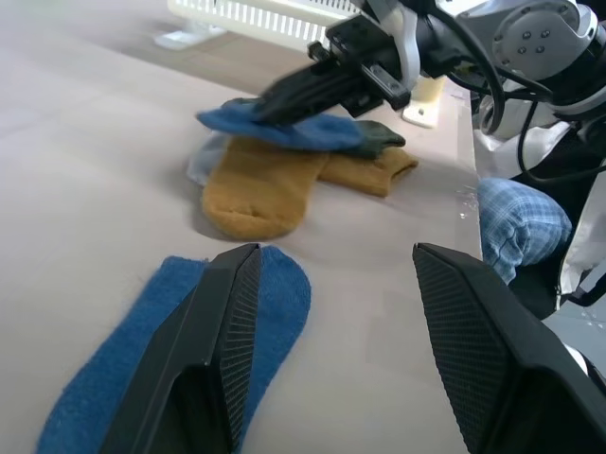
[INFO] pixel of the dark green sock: column 379, row 138
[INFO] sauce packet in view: No.
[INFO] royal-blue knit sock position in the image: column 284, row 129
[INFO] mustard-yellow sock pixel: column 271, row 184
